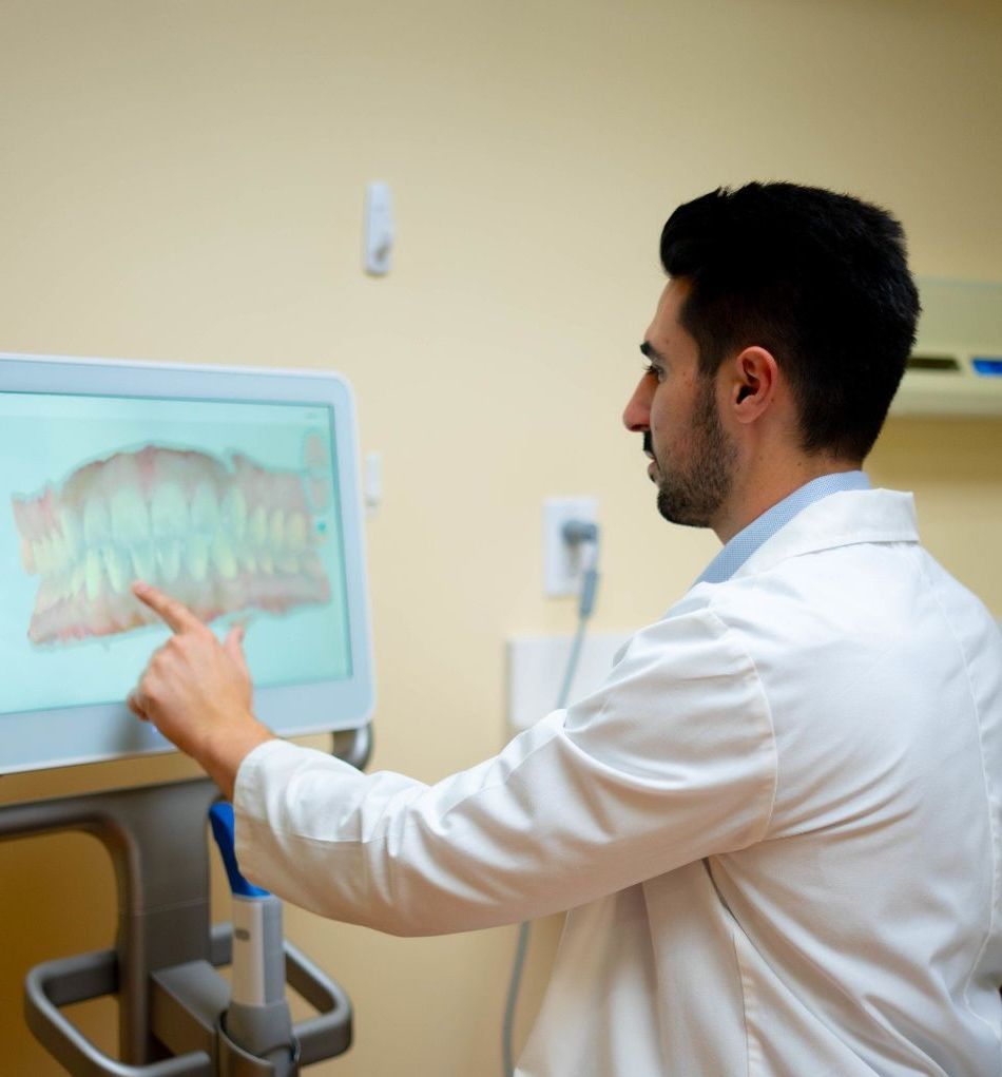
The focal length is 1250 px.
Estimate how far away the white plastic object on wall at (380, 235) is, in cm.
163.2
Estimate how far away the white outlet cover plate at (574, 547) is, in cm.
179.7
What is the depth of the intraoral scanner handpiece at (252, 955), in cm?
108.5
